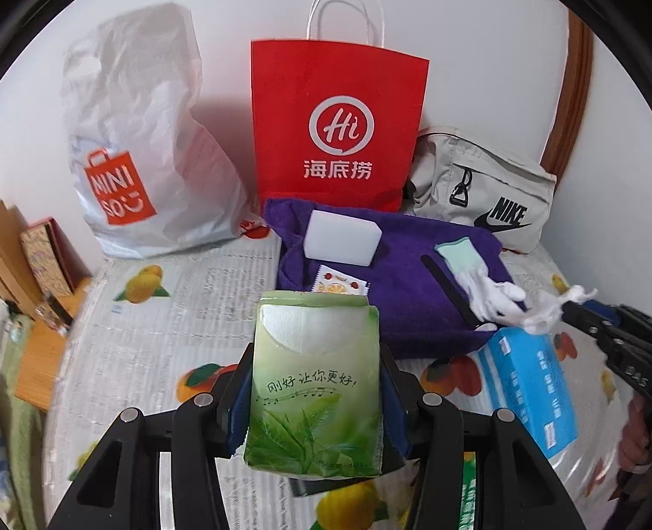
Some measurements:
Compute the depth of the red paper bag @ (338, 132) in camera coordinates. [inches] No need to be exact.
12 in
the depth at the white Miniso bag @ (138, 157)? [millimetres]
199 mm
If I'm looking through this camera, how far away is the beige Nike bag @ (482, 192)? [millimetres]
364 mm
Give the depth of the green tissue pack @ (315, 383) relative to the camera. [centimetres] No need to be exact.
9 cm
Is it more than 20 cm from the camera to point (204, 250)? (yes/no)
yes
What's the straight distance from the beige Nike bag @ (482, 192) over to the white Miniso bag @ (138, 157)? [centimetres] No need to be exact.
48 cm
